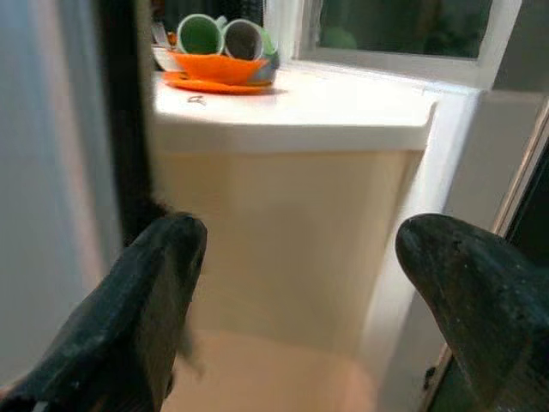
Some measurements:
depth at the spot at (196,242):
10 centimeters
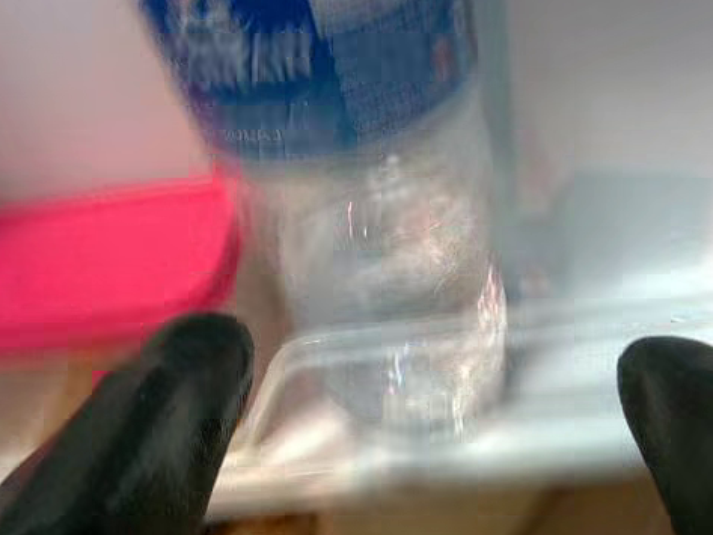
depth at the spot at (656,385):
9 centimeters
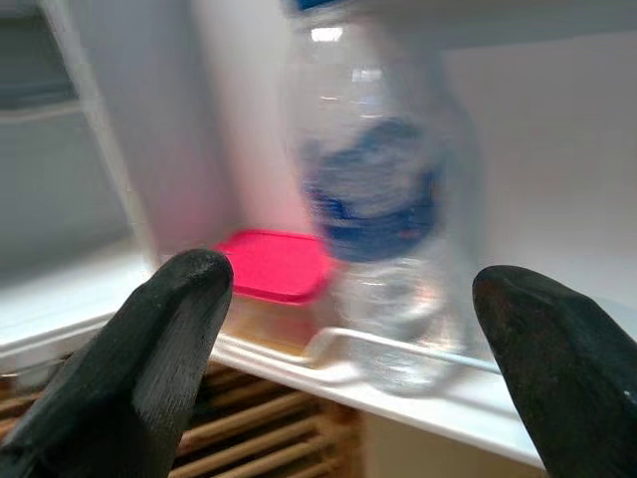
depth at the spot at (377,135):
18 centimeters
